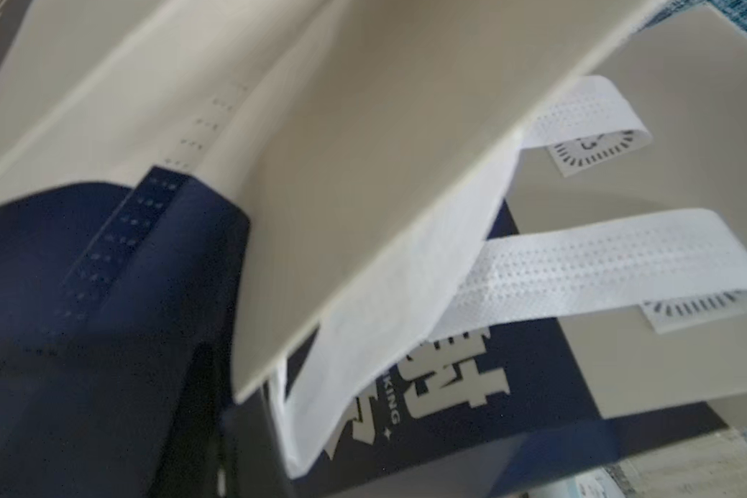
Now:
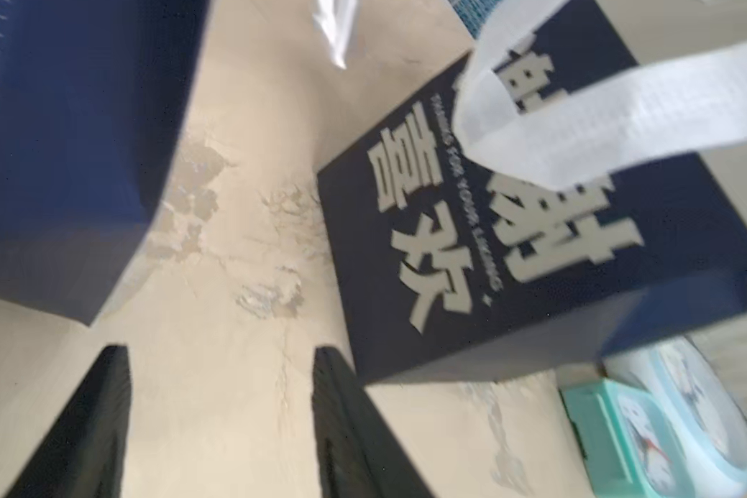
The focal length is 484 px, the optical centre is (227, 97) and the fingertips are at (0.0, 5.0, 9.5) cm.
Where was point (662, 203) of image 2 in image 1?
[525, 358]
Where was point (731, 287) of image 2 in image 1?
[607, 436]
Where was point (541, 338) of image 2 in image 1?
[439, 474]
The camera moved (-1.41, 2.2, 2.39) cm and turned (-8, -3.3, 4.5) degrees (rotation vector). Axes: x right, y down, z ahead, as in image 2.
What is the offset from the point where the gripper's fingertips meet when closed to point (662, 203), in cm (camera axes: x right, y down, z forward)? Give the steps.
Match in image 1: (525, 358)
Lens distortion: small
With the camera's turn undone = (525, 358) rotated by (8, 3.3, -4.5) degrees = (562, 260)
Parallax in x = 562 - 662 = -100 px
Pixels from centre = 562 - 227 = 335 px
Depth = (focal length * move right - pixels from centre * move ahead) / parallax = (484 * (-1.41) - 335 * 2.39) / (-100) = (-682.44 - 800.65) / (-100) = -1483.09 / (-100) = 14.8 cm
Right of the camera: about 13.4 cm
Down from the camera: about 3.0 cm
From the fingertips = (right, down, depth) - fingertips = (13.4, 3.0, 14.8) - (0.0, 5.0, 9.5) = (13.4, -2.0, 5.3) cm
Would the fingertips close on that exact spot? no
